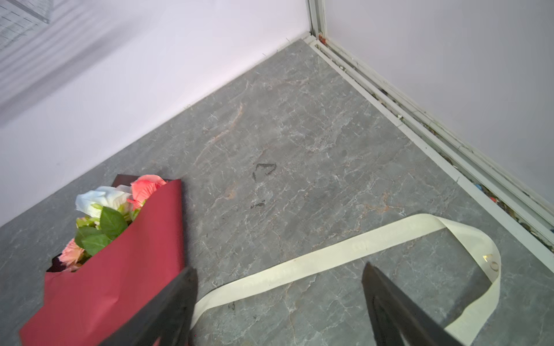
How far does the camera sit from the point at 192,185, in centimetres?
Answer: 40.4 cm
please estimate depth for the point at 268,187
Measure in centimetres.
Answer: 34.9 cm
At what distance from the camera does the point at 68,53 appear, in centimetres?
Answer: 39.8 cm
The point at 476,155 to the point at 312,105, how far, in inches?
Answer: 11.0 in
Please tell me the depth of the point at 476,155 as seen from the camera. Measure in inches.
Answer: 11.8 in
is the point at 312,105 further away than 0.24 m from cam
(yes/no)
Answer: Yes
